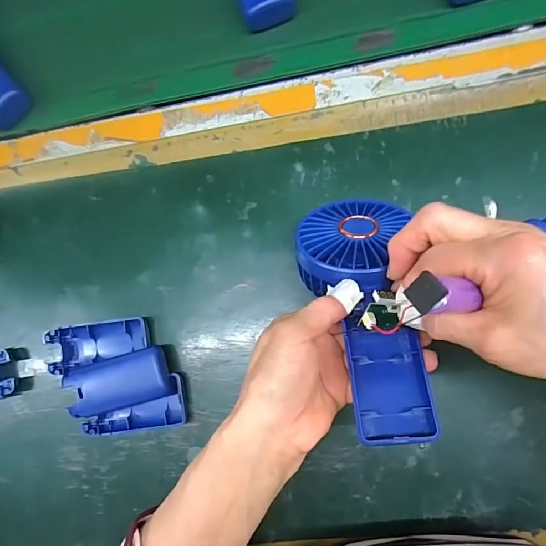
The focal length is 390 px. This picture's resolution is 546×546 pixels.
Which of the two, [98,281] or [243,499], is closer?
[243,499]

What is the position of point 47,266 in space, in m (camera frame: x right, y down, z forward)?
(-0.212, -0.004, 0.364)

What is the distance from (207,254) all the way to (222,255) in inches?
0.51

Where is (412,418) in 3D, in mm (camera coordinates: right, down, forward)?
(80, 85, 220)

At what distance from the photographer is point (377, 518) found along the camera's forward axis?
0.976ft

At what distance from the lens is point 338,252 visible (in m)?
0.264

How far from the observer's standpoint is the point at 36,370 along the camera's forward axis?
349 millimetres

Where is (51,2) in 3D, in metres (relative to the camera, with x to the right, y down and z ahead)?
(-0.215, -0.255, 0.412)

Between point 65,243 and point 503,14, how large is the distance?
0.521m

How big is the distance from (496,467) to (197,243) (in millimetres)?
304

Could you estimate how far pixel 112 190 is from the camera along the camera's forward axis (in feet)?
1.197

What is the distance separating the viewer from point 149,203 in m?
0.357

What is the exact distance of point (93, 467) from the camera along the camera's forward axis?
1.069 feet

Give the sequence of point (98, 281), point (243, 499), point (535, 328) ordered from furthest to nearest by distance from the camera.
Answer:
point (98, 281), point (243, 499), point (535, 328)

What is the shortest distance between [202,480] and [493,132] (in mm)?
345

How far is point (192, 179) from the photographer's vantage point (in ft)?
1.170

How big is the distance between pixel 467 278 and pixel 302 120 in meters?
0.216

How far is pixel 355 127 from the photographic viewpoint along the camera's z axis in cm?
35.0

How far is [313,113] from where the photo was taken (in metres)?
0.354

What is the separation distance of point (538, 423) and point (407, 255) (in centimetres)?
19.8

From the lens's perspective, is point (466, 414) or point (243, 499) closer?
point (243, 499)

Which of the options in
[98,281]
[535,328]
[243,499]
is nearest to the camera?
[535,328]

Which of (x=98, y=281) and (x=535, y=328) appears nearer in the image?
(x=535, y=328)
